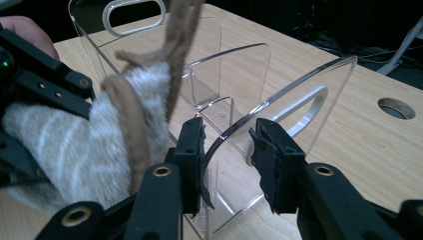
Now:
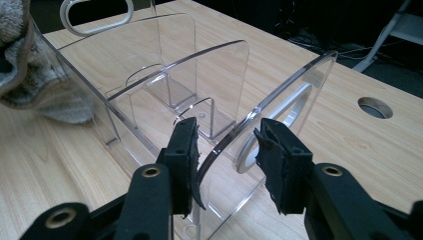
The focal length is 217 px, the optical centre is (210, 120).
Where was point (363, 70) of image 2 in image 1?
[387, 73]
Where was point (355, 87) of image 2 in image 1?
[376, 88]
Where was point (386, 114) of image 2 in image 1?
[408, 115]
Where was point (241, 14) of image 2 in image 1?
[259, 18]
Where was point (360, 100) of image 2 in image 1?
[380, 101]
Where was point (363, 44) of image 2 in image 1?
[387, 48]
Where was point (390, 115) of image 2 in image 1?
[412, 116]
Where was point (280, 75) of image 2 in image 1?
[299, 76]
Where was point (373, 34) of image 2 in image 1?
[398, 37]
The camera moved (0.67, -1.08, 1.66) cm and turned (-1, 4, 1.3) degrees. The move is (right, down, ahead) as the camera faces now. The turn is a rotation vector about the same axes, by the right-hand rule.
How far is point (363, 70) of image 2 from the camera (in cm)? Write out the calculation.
In image 1: (387, 73)
Lens distortion: small
With the camera's turn undone = (387, 73) rotated by (1, -4, -1.3) degrees = (363, 68)
Parallax in y = 68 - 70 = -2 px, too small to triangulate
Depth ≈ 157.6 cm
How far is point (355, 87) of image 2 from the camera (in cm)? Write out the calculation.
In image 1: (376, 88)
Lens distortion: small
With the camera's turn undone = (376, 88) rotated by (1, -4, -1.3) degrees = (353, 82)
Parallax in y = 82 - 87 = -5 px, too small to triangulate
Depth ≈ 36.5 cm
